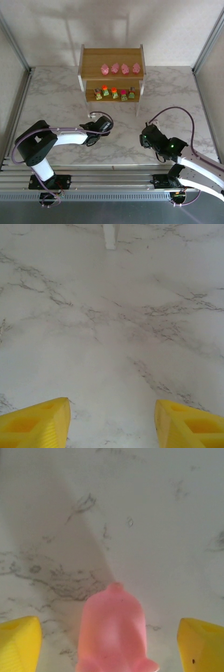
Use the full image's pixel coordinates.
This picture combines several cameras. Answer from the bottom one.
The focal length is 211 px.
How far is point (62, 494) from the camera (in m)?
0.116
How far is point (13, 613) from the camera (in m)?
0.103
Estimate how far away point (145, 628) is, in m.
0.091
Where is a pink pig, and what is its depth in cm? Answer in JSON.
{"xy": [111, 641], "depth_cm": 8.3}
